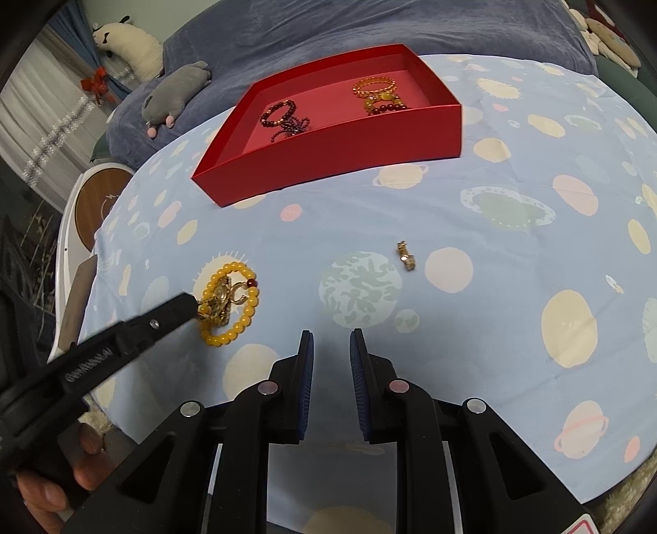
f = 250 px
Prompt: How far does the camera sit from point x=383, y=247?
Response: Roughly 0.159 m from the viewpoint.

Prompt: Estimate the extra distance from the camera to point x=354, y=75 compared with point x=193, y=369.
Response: By about 0.125 m.

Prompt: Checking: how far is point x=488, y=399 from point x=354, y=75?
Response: Around 0.412 m, point to point.

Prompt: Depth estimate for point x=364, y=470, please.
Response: Maybe 0.104 m.

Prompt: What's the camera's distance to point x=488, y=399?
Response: I'd estimate 0.100 m.

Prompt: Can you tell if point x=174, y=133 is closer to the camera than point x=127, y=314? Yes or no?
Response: No.

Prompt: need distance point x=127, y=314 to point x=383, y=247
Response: 0.290 m or so.

